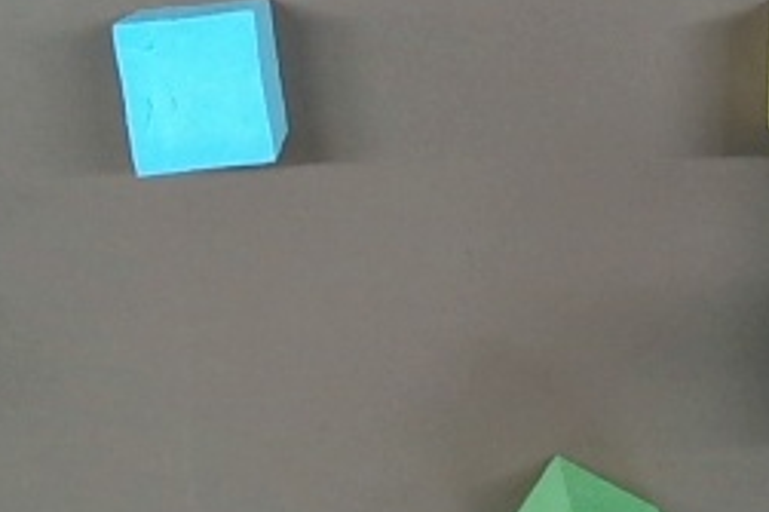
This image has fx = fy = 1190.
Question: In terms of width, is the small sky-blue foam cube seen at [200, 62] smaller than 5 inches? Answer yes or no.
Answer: Yes

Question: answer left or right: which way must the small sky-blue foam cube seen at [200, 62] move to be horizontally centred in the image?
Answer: right

